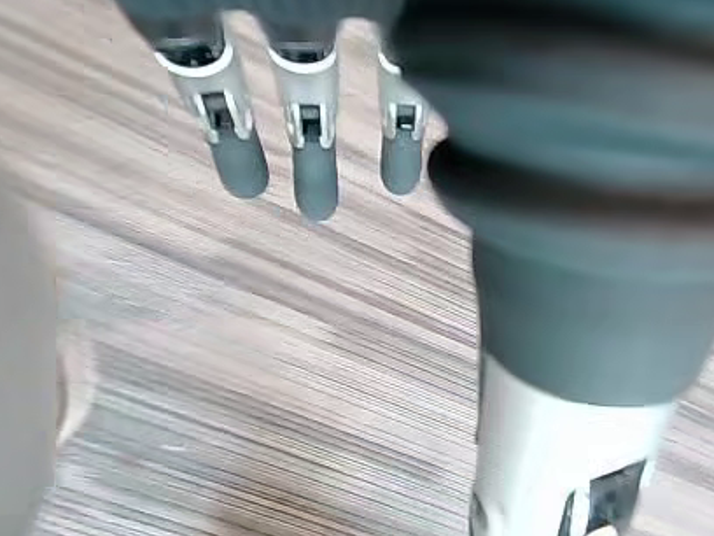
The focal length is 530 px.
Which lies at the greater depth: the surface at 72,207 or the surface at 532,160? The surface at 72,207.
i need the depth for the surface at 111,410 0.535 meters.
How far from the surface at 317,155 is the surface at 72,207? 0.447 meters.
